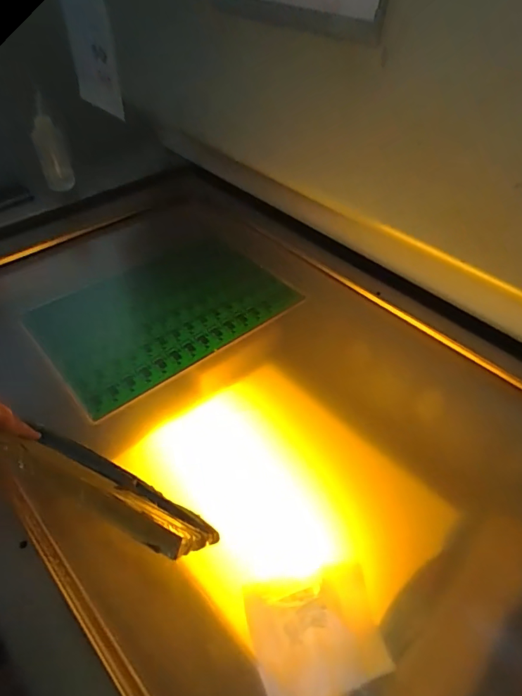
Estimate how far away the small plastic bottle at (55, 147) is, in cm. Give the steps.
Endpoints: (36, 91), (69, 191)
Physical span ≈ 24.0 cm
Span in pixels = sqrt((69 - 36)^2 + (191 - 91)^2) = 105 px
Focal length ≈ 440 px
Distance from the camera = focal length * physical span / span in pixels = 440 * 24.0 / 105 = 100.6 cm
